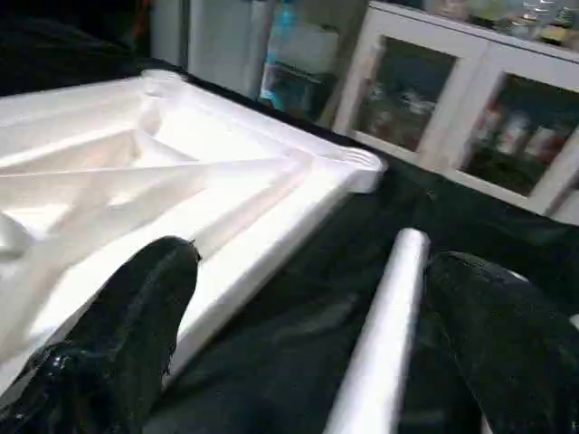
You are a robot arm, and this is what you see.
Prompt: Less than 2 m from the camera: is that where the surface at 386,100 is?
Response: Yes.

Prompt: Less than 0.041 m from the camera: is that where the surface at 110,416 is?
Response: No.

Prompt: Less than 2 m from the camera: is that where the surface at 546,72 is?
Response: Yes.

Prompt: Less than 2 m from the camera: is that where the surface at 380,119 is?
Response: Yes.

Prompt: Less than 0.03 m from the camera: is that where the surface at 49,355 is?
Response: No.

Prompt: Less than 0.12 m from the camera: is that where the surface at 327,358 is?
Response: No.

